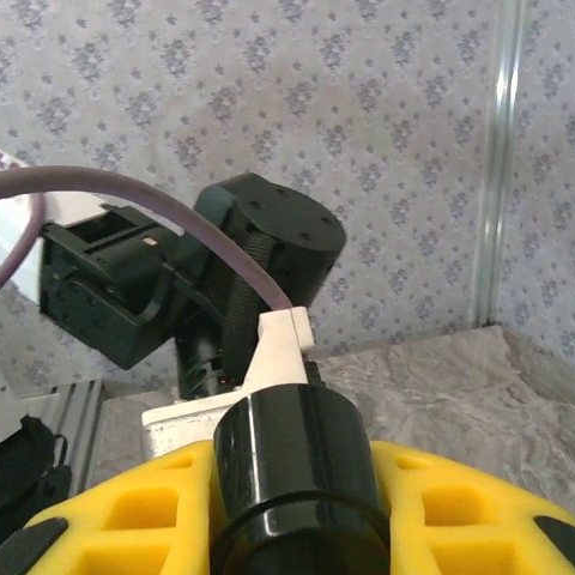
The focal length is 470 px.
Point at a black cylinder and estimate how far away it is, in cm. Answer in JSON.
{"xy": [301, 509], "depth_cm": 6.3}
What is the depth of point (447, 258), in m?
0.884
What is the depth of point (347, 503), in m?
0.065
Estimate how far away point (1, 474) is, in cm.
43.4
